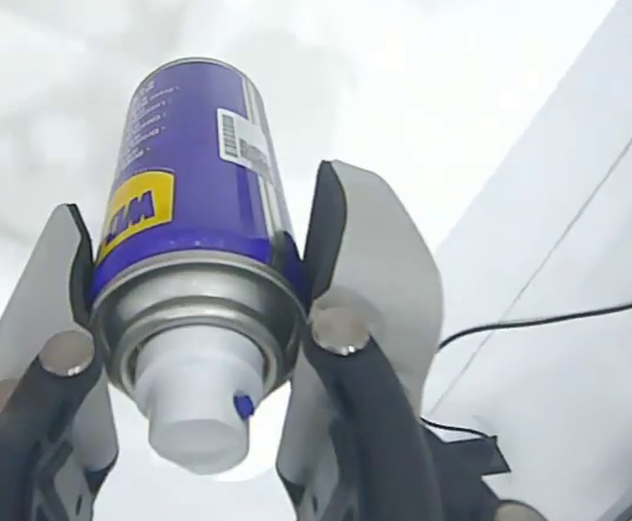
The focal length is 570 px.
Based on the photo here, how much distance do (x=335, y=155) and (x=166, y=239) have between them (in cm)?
16.5

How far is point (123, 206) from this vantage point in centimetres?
10.9

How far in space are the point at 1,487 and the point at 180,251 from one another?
0.140 ft

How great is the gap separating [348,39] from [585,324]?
3.330 feet

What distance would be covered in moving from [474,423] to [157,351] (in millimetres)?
1178

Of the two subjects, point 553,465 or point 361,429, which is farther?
point 553,465

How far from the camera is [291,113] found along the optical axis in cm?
24.1

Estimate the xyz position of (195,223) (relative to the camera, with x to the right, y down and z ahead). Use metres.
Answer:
(-0.022, -0.006, 0.100)

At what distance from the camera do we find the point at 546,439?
1243 mm

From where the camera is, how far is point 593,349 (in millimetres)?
1142

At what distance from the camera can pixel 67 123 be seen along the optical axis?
0.232 metres

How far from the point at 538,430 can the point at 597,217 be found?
458 mm

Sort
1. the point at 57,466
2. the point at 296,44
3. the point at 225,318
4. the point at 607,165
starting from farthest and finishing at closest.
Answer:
the point at 607,165 > the point at 296,44 > the point at 225,318 > the point at 57,466

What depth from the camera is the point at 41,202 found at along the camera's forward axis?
0.251m

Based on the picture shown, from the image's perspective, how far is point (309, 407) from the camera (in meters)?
0.089

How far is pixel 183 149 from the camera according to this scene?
0.116m

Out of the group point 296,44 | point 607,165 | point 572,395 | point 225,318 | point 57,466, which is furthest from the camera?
point 572,395

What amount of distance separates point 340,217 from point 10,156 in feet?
0.641

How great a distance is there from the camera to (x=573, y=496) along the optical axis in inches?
52.64

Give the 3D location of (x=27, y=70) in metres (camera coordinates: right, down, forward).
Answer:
(-0.121, -0.077, 0.217)

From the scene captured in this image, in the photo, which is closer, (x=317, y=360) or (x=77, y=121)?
(x=317, y=360)

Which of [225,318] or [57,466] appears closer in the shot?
[57,466]

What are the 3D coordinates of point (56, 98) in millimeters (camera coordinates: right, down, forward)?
(-111, -67, 225)
